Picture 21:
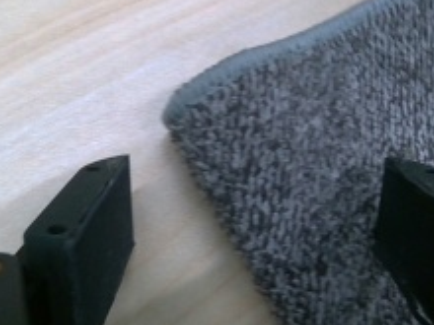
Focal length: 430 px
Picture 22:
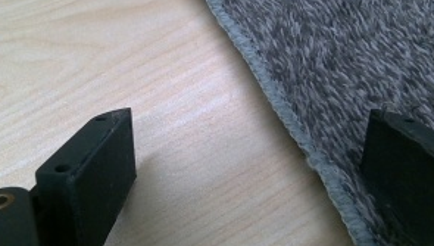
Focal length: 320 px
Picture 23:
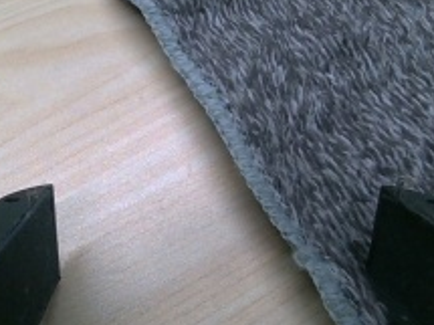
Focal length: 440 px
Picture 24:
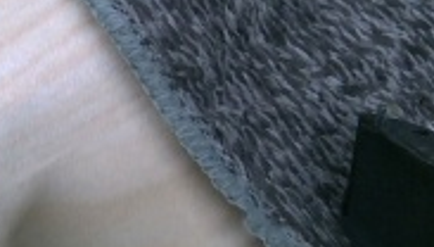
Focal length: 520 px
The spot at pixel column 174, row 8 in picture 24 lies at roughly 10 centimeters from the camera.
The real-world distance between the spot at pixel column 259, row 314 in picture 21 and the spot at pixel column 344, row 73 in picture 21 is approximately 6 centimeters.
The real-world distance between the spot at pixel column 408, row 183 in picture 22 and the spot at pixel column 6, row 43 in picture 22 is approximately 15 centimeters.
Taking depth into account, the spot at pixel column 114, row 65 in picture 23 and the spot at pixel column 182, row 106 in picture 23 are 3 centimeters apart.
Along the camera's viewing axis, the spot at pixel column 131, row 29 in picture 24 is 10 centimeters out.
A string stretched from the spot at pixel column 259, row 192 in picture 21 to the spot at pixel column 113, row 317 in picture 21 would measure 5 centimeters.
